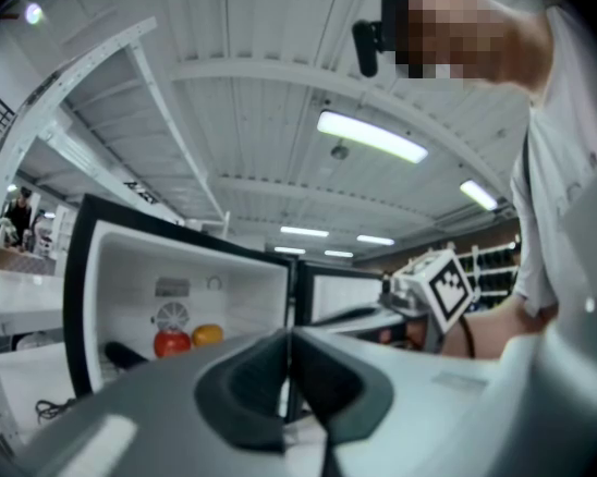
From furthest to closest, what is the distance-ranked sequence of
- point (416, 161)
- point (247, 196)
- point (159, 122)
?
point (247, 196)
point (416, 161)
point (159, 122)

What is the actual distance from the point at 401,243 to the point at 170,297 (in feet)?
19.10

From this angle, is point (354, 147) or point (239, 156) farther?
point (239, 156)

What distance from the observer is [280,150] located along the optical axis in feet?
6.86

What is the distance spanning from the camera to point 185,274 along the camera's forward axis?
358 mm

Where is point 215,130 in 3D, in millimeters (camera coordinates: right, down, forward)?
(-1003, -1356, 1682)

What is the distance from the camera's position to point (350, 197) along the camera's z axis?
122.87 inches

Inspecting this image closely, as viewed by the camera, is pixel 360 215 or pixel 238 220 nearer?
pixel 360 215

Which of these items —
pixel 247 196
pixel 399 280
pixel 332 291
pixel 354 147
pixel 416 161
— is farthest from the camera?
pixel 247 196

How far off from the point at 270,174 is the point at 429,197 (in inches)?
122.16

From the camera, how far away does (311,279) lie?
40.0 centimetres

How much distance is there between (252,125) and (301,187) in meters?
1.43

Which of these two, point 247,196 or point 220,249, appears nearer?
point 220,249

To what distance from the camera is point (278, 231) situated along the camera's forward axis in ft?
15.03

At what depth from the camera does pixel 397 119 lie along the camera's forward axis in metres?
1.44

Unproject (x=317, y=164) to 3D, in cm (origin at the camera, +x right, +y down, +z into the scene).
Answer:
(29.1, -109.9, 234.7)

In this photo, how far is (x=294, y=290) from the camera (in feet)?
1.33

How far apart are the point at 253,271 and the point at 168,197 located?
149.5 centimetres

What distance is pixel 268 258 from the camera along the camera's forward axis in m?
0.35

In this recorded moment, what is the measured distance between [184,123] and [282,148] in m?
1.22

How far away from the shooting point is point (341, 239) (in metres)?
4.80

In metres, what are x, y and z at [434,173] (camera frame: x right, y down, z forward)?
(2.159, -1.042, 2.140)

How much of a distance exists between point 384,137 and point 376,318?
1733 mm
